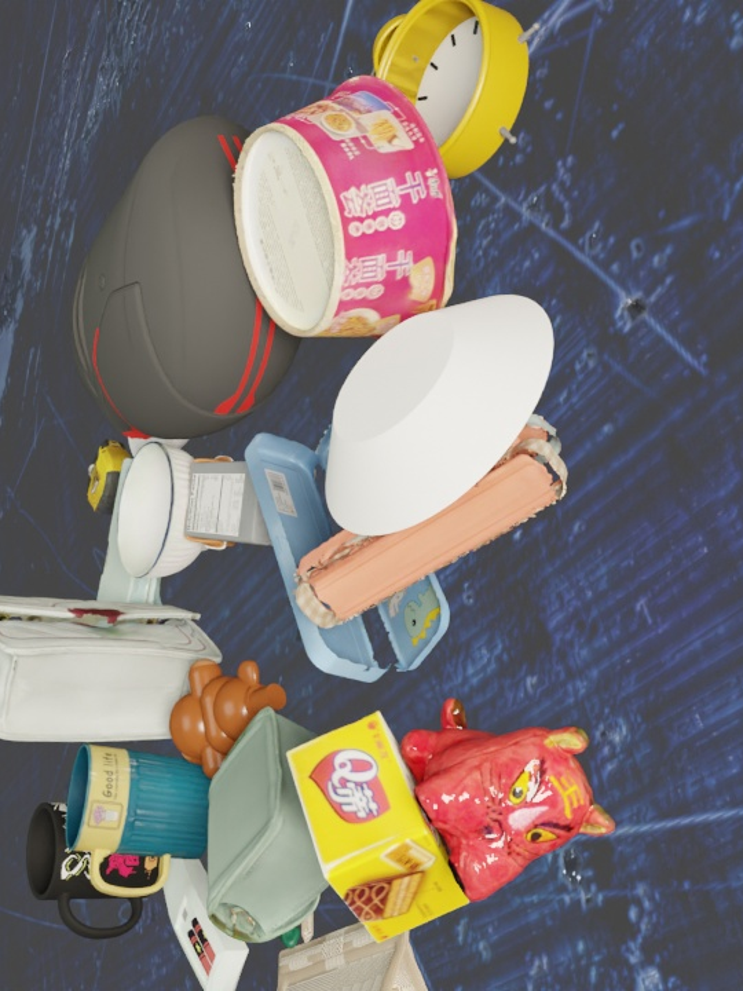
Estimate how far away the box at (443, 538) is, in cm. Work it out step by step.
Endpoints: (298, 606), (559, 450)
Actual span ≈ 17.8 cm
Span in pixels = √((559 - 298)² + (606 - 450)²) = 304 px
Focal length ≈ 1260 px
Depth = focal length · actual span / span in pixels = 1260 · 17.8 / 304 = 73.8 cm
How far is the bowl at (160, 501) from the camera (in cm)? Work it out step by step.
Endpoints: (148, 441), (167, 576)
Actual span ≈ 11.8 cm
Span in pixels = √((167 - 148)² + (576 - 441)²) = 136 px
Depth = focal length · actual span / span in pixels = 1260 · 11.8 / 136 = 109.3 cm
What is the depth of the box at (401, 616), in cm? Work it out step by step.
Endpoints: (325, 431), (403, 672)
Actual span ≈ 16.9 cm
Span in pixels = √((403 - 325)² + (672 - 431)²) = 253 px
Depth = focal length · actual span / span in pixels = 1260 · 16.9 / 253 = 84.2 cm
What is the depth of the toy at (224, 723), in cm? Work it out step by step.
Endpoints: (174, 745), (257, 665)
Actual span ≈ 8.9 cm
Span in pixels = √((257 - 174)² + (745 - 665)²) = 115 px
Depth = focal length · actual span / span in pixels = 1260 · 8.9 / 115 = 97.5 cm
